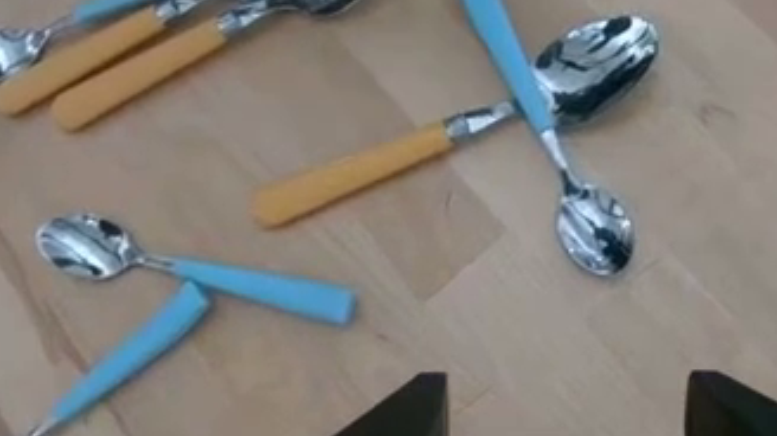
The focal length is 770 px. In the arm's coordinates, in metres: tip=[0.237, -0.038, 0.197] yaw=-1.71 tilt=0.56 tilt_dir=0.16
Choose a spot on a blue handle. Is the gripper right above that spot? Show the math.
Blue handle: pixel (302, 297)
Spot straight below the gripper: (611, 400)
Gap right in the image ~ -0.130 m
Gap up in the image ~ 0.044 m
Image right, in the arm's axes = (cos(yaw), sin(yaw)) = (cos(-1.71), sin(-1.71)) = (-0.139, -0.990)
Image up, in the arm's axes = (-sin(yaw), cos(yaw)) = (0.990, -0.139)
Move = gap right * image right + gap up * image up = -0.130 * (-0.139, -0.990) + 0.044 * (0.990, -0.139) = (0.062, 0.123) m
Goal = tip + move = (0.237, -0.038) + (0.062, 0.123) = (0.299, 0.085) m
Length of the move = sqrt(0.062**2 + 0.123**2) = 0.138 m
Lined up (within 0.02 m)? 0.138 >= 0.02, so no
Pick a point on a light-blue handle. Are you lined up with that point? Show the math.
Light-blue handle: pixel (181, 313)
Spot straight below the gripper: (611, 400)
Gap right in the image ~ -0.187 m
Gap up in the image ~ 0.037 m
Image right, in the arm's axes = (cos(yaw), sin(yaw)) = (cos(-1.71), sin(-1.71)) = (-0.139, -0.990)
Image up, in the arm's axes = (-sin(yaw), cos(yaw)) = (0.990, -0.139)
Move = gap right * image right + gap up * image up = -0.187 * (-0.139, -0.990) + 0.037 * (0.990, -0.139) = (0.063, 0.180) m
Goal = tip + move = (0.237, -0.038) + (0.063, 0.180) = (0.300, 0.142) m
Length of the move = sqrt(0.063**2 + 0.180**2) = 0.191 m
Lined up (within 0.02 m)? 0.191 >= 0.02, so no
